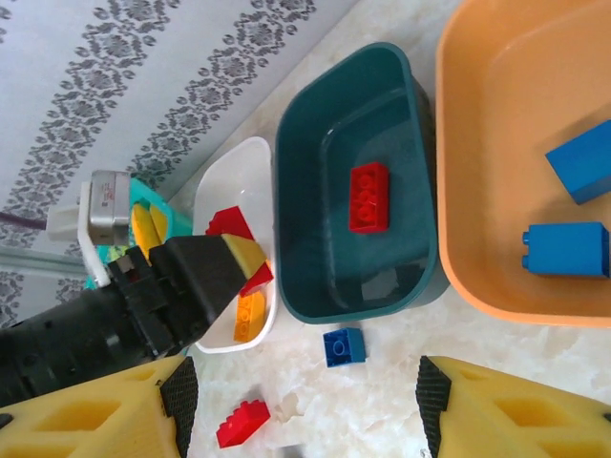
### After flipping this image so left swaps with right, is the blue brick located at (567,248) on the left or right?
left

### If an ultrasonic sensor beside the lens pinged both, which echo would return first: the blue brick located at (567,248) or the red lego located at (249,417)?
the blue brick

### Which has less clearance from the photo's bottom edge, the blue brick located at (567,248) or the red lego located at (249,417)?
the red lego

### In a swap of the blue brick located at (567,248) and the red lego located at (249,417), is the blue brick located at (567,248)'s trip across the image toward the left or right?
left

